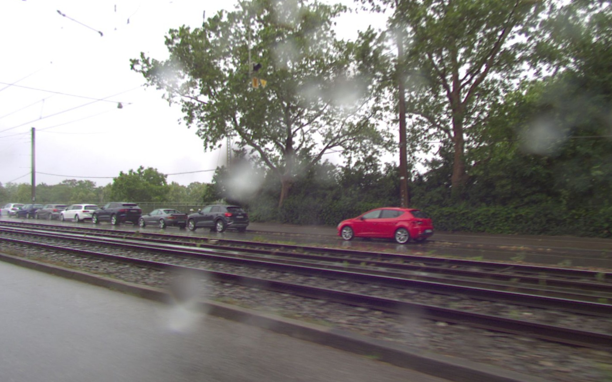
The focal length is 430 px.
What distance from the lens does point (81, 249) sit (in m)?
13.5

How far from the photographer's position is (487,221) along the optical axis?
2079 cm

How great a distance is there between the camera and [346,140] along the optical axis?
3273 cm

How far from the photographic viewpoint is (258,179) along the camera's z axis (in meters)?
32.6

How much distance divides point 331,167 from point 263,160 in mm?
9742

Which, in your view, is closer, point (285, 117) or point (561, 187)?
point (561, 187)

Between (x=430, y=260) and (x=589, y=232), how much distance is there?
40.2ft

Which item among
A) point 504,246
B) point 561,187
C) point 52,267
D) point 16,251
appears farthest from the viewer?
point 561,187

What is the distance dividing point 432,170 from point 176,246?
15.6 metres

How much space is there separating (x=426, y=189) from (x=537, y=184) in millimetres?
5762

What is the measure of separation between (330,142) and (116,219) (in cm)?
1632

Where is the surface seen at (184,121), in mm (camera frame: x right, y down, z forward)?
(-8387, -4708, 30231)

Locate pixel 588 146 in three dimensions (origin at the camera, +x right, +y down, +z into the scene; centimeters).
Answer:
(1204, -184, 1835)

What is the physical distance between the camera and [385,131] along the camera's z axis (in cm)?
3417

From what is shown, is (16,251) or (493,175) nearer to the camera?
(16,251)

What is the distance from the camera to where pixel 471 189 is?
24081 millimetres

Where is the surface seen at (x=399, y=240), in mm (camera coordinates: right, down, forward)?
(3731, 1889, 17186)

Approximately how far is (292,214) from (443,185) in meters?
9.95

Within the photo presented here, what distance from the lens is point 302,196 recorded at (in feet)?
95.4

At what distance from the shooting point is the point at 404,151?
29.8 meters

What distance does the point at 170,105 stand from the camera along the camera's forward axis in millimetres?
30289

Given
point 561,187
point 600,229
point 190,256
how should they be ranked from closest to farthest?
point 190,256 → point 600,229 → point 561,187

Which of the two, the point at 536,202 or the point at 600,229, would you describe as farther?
the point at 536,202
